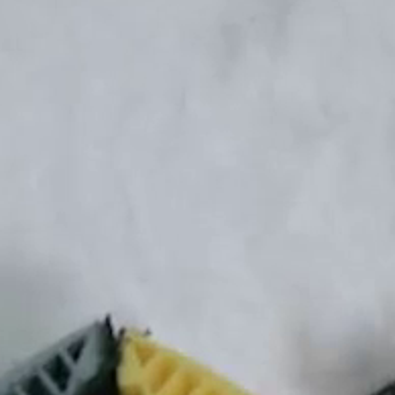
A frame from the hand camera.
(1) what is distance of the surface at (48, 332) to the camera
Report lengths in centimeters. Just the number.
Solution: 14.3
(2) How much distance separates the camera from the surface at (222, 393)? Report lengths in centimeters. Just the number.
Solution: 11.4
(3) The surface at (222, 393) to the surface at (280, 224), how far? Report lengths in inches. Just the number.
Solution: 1.6
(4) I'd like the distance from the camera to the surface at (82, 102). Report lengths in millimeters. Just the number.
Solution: 148
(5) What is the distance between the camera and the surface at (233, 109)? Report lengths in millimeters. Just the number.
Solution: 149
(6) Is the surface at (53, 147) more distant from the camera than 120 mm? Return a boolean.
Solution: True
